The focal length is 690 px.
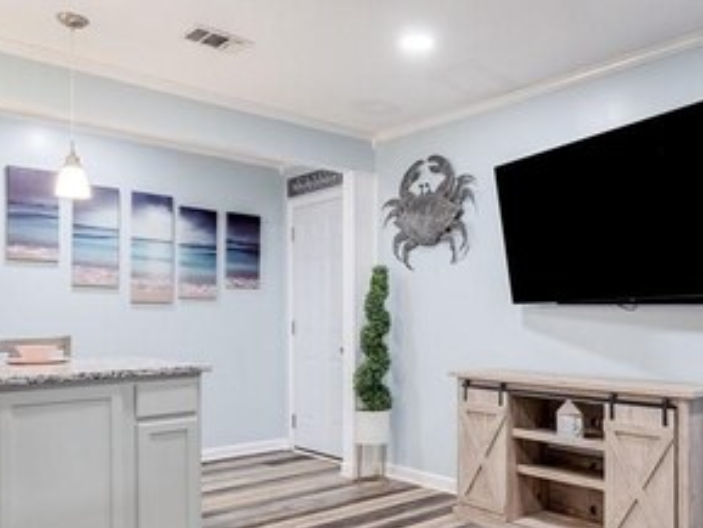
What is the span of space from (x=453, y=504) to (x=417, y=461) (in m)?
0.65

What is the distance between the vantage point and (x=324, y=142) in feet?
16.1

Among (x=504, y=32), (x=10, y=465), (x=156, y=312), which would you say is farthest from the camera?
(x=156, y=312)

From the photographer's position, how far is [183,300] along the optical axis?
18.3 feet

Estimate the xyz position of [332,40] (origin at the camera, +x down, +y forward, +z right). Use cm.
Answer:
(-107, 351, -8)

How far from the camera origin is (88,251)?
5.12 m

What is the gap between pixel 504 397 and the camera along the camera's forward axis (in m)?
3.66

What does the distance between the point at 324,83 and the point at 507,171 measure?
1.17 meters

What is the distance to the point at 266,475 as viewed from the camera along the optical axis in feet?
16.3

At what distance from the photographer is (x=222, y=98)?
4.42m

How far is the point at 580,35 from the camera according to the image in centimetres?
334

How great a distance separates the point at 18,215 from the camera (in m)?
4.84

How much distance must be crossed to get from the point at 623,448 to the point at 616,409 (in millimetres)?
181

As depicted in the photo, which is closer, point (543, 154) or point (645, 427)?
point (645, 427)

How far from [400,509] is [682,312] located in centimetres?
197

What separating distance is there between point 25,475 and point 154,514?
567 millimetres

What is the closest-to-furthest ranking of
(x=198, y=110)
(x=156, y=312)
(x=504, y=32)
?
(x=504, y=32) → (x=198, y=110) → (x=156, y=312)

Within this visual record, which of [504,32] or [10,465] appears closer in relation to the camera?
[10,465]

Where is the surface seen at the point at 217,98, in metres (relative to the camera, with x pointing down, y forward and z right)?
(-0.98, 4.41, -0.79)

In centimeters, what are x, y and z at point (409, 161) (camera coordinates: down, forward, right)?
(-70, 491, 43)

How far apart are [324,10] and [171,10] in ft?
2.21

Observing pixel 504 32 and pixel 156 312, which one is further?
pixel 156 312

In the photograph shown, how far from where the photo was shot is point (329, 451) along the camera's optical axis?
18.2 ft
